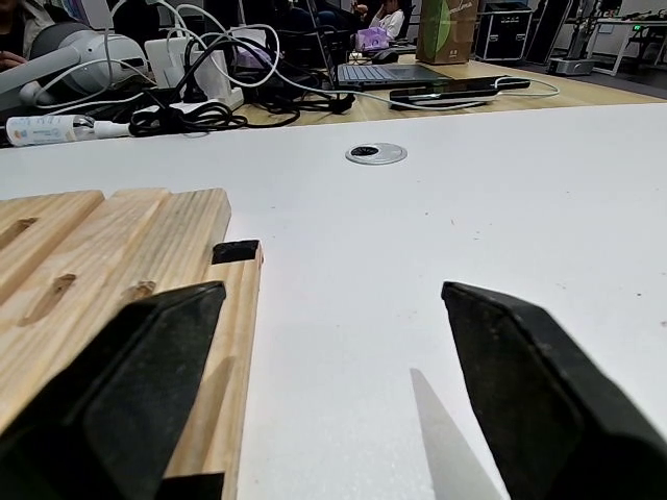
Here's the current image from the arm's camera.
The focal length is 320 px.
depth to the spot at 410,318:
140 millimetres
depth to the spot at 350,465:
94 millimetres
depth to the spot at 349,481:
91 millimetres
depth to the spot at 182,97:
478 millimetres
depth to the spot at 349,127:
385 millimetres
